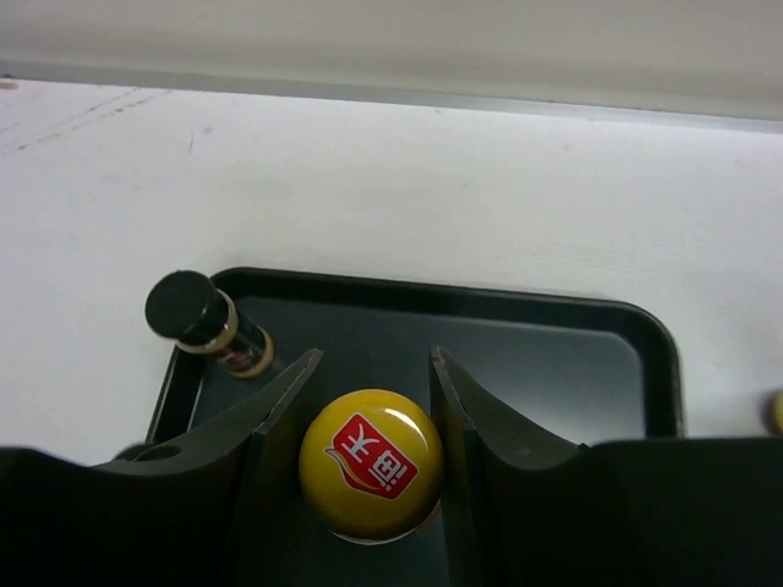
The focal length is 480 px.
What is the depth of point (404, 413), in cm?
10.2
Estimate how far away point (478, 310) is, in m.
0.347
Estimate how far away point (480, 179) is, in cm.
40.0
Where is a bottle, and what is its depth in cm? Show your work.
Location: (186, 311)
Edges: (194, 352), (229, 298)
Apparent size = √((229 - 194)² + (352 - 298)²) = 64 px
Real size ≈ 3.7 cm
Depth = focal length · real size / apparent size = 480 · 3.7 / 64 = 27.8 cm
